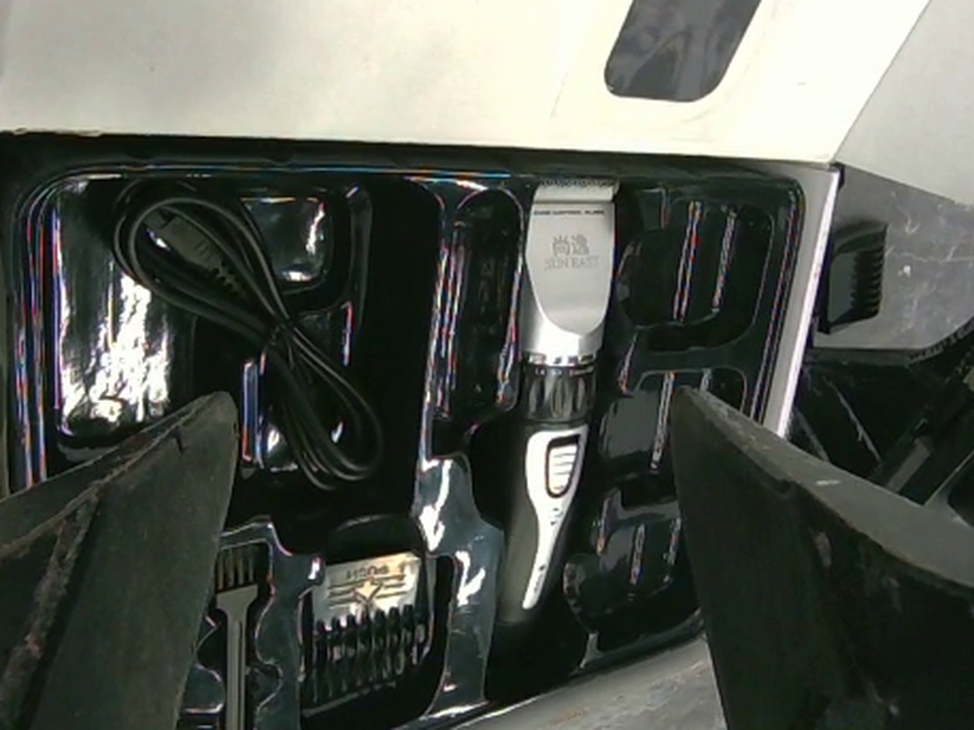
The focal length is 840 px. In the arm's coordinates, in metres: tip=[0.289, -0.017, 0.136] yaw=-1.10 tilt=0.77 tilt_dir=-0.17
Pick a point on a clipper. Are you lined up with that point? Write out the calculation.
Clipper: pixel (556, 384)
Where the gripper would land if it went straight down: (274, 278)
Offset right in the picture ≈ 0.084 m
Offset up in the picture ≈ -0.042 m
Picture right, in the arm's axes = (cos(yaw), sin(yaw)) = (cos(-1.10), sin(-1.10)) = (0.454, -0.891)
Picture up, in the arm's axes = (-sin(yaw), cos(yaw)) = (0.891, 0.454)
Move = offset right · picture right + offset up · picture up = 0.084 · (0.454, -0.891) + (-0.042) · (0.891, 0.454) = (0.001, -0.094) m
Goal = tip + move = (0.289, -0.017) + (0.001, -0.094) = (0.290, -0.111) m
Length of the move = √(0.001² + (-0.094)²) = 0.094 m
Lined up (within 0.02 m)? 0.094 ≥ 0.02, so no
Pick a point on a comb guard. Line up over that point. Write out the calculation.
Comb guard: pixel (360, 628)
Where the gripper would land if it went straight down: (274, 278)
Offset right in the picture ≈ 0.014 m
Offset up in the picture ≈ -0.109 m
Picture right, in the arm's axes = (cos(yaw), sin(yaw)) = (cos(-1.10), sin(-1.10)) = (0.454, -0.891)
Picture up, in the arm's axes = (-sin(yaw), cos(yaw)) = (0.891, 0.454)
Move = offset right · picture right + offset up · picture up = 0.014 · (0.454, -0.891) + (-0.109) · (0.891, 0.454) = (-0.091, -0.062) m
Goal = tip + move = (0.289, -0.017) + (-0.091, -0.062) = (0.198, -0.079) m
Length of the move = √((-0.091)² + (-0.062)²) = 0.110 m
Lined up before moving (within 0.02 m)? 0.110 ≥ 0.02, so no
